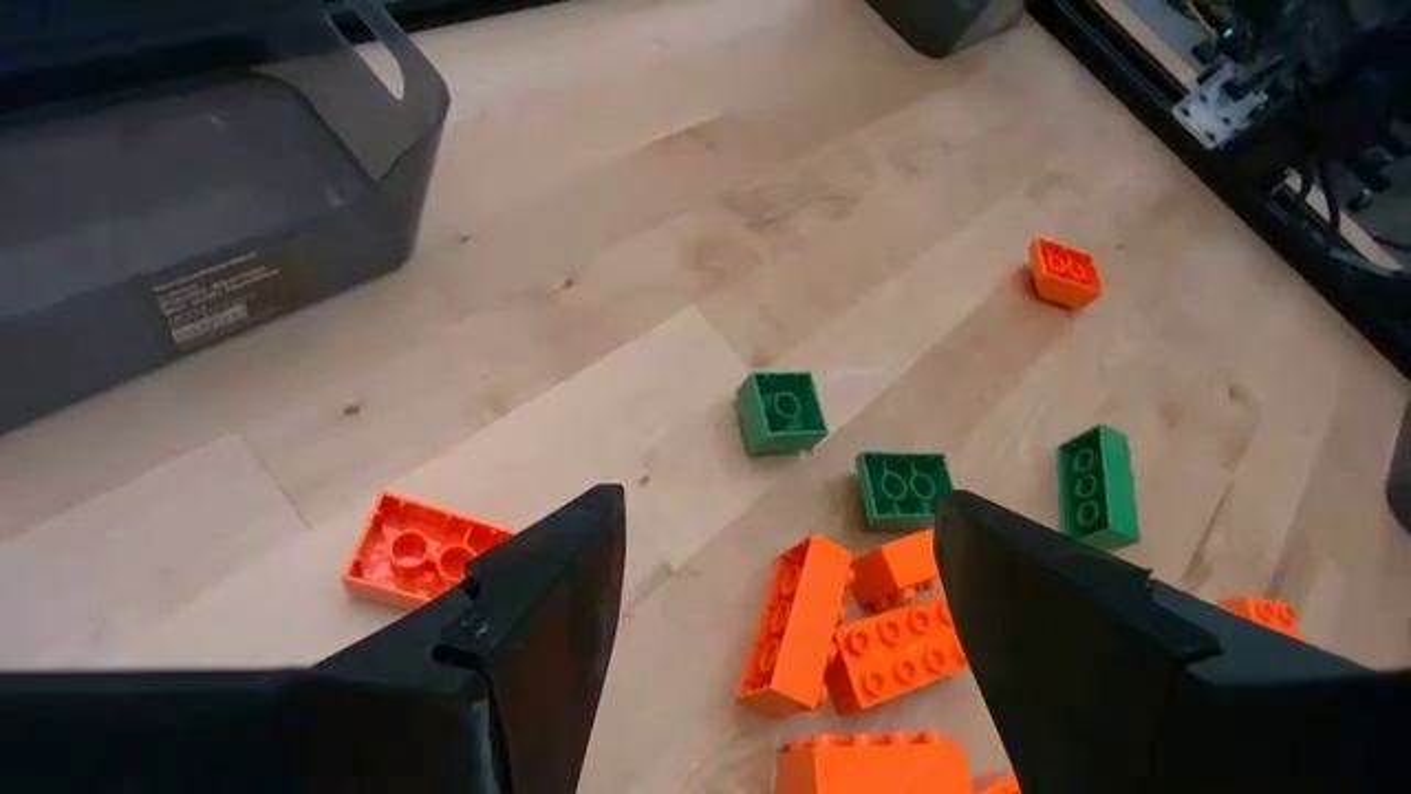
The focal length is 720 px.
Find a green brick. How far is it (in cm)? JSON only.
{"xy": [1094, 455], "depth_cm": 38.0}
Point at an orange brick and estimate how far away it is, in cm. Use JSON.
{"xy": [894, 572], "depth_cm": 29.4}
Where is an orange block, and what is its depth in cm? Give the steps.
Pixel: (781, 691)
Endpoints: (773, 716), (829, 541)
Size in pixels = √((829 − 773)² + (716 − 541)²) = 184 px
Real size ≈ 7.0 cm
Distance from the camera = focal length × real size ÷ size in pixels = 720 × 7.0 ÷ 184 = 27.4 cm
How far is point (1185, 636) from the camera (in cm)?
6.2
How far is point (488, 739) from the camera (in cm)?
5.8
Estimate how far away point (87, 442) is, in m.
0.240
